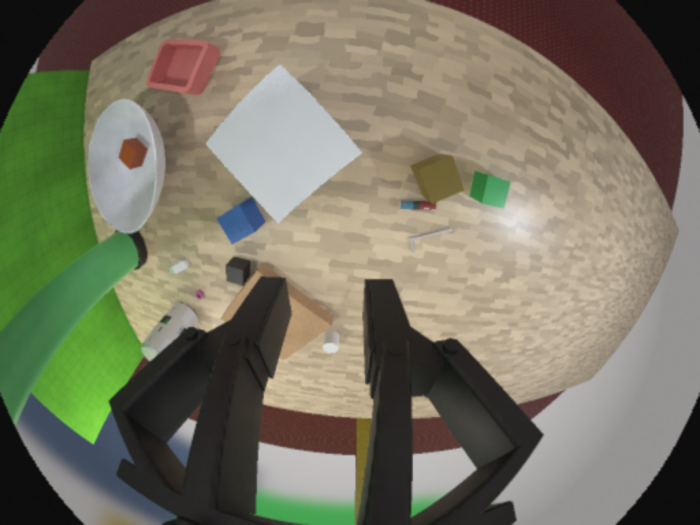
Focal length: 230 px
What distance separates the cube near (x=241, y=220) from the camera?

About 24.1 cm.

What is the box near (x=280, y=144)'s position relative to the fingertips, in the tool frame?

5.3 cm to the left, 5.8 cm up and 13.7 cm forward to reach the box near (x=280, y=144).

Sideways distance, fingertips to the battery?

Maybe 8.6 cm to the right.

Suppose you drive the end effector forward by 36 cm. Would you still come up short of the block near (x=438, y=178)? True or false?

False.

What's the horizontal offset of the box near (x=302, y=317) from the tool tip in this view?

Roughly 6.1 cm to the left for the box near (x=302, y=317).

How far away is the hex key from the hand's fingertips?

Close to 22.2 cm.

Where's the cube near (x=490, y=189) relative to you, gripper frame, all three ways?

It needs 16.5 cm to the right, 2.0 cm up and 16.1 cm forward.

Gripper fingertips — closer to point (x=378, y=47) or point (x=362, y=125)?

point (x=362, y=125)

